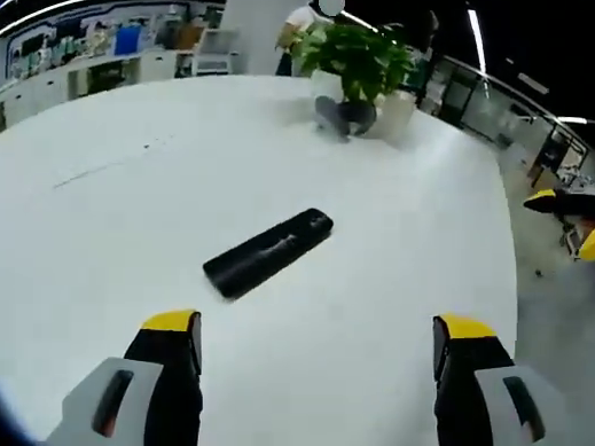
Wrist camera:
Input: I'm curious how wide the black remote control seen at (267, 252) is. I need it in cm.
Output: 4.2
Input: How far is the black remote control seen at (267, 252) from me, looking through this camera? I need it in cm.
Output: 21.7
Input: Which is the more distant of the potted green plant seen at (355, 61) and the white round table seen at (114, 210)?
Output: potted green plant
